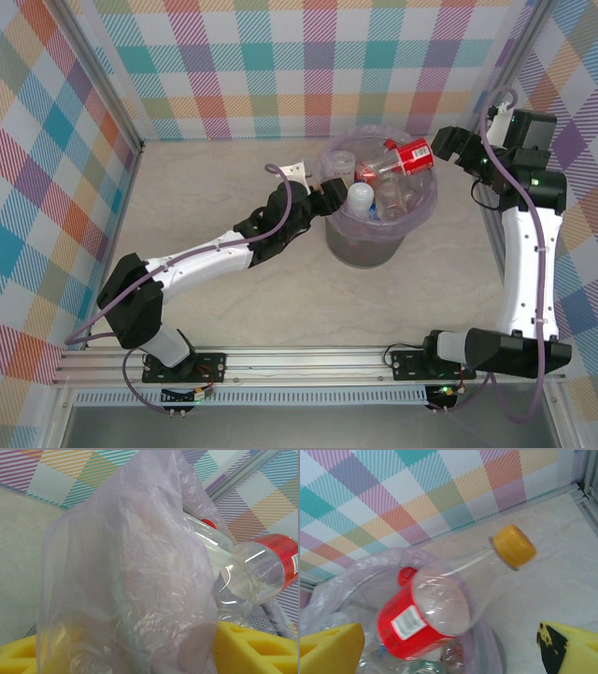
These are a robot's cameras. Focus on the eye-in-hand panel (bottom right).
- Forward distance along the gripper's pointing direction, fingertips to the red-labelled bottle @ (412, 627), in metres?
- Ignoring sideways offset, the red-labelled bottle @ (412, 627) is ahead of the fingertips along the approach axis by 0.046 metres.
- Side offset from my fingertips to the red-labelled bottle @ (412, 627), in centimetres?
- The arm's lateral step to align the jaws with the red-labelled bottle @ (412, 627) is 3.1 centimetres left.
